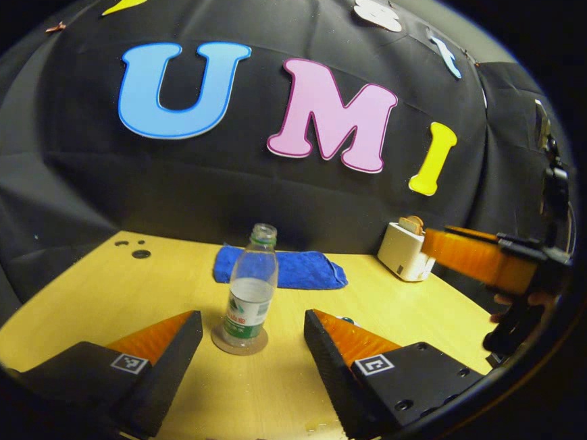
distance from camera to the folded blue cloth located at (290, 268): 23 inches
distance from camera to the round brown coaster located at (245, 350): 11 inches
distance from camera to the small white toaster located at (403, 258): 27 inches
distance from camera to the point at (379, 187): 27 inches
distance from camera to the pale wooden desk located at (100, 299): 11 inches
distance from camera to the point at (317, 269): 24 inches
